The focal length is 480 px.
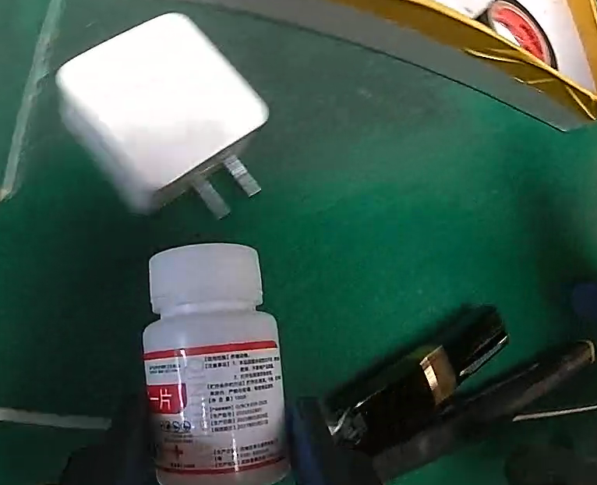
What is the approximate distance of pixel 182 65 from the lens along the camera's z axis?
13.4cm

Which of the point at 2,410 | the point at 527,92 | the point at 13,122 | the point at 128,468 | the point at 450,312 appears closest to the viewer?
the point at 128,468

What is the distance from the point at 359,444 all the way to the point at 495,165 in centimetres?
14.4

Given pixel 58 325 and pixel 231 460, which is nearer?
pixel 231 460

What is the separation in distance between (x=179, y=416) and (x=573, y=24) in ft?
0.975

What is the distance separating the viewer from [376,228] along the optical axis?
0.174 meters

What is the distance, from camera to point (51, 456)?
11.3 cm

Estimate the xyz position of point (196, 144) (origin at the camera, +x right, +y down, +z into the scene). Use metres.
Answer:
(-0.028, -0.028, 0.129)

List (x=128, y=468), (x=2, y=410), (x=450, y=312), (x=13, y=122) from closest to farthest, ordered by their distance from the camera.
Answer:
(x=128, y=468), (x=2, y=410), (x=13, y=122), (x=450, y=312)

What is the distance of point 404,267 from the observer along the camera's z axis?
175 mm

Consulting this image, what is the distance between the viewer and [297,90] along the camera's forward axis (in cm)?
17.6

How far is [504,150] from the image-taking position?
219 mm

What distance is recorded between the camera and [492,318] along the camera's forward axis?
0.170 meters

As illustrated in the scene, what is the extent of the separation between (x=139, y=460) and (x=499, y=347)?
0.135m

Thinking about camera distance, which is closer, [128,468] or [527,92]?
[128,468]

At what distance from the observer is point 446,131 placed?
0.667 ft

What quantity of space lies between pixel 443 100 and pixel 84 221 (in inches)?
6.42

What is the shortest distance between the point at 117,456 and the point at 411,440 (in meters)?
0.099

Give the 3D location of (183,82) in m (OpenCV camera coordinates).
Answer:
(-0.032, -0.048, 0.133)

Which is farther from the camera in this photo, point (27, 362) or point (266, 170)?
point (266, 170)

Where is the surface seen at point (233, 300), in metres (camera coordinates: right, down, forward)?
(-0.015, 0.014, 0.112)

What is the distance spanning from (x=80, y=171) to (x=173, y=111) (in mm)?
37

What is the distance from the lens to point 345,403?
13.9 cm
